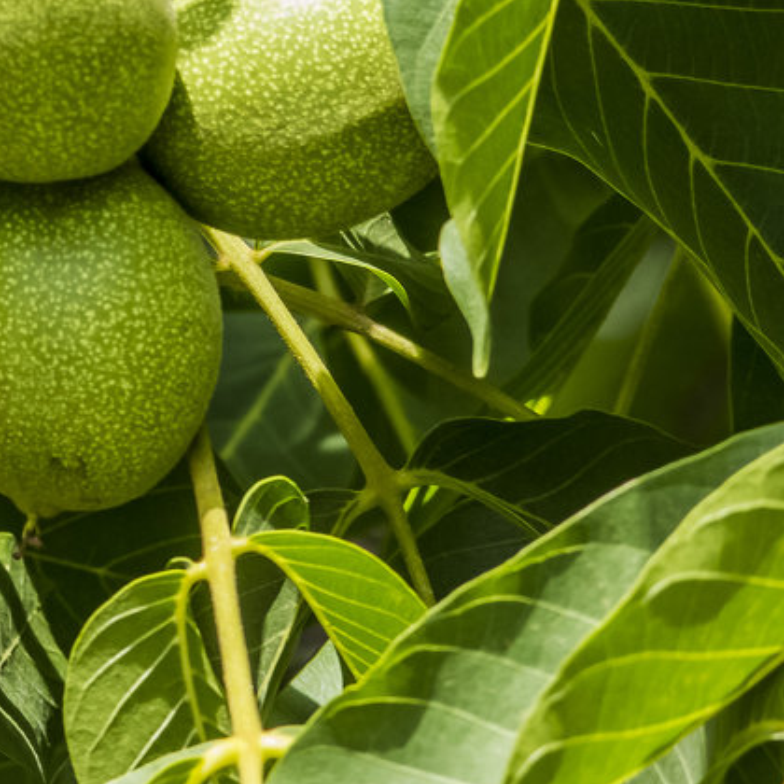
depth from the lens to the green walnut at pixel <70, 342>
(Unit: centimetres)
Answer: About 41.3 cm.
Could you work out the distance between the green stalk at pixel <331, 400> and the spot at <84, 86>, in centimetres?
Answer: About 8.4 cm.
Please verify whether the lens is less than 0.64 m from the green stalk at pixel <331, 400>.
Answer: Yes.
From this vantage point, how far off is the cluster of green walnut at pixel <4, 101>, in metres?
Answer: About 0.403 m.
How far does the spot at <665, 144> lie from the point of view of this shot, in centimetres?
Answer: About 44.6 cm.
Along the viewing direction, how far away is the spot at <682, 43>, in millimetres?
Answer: About 448 mm.
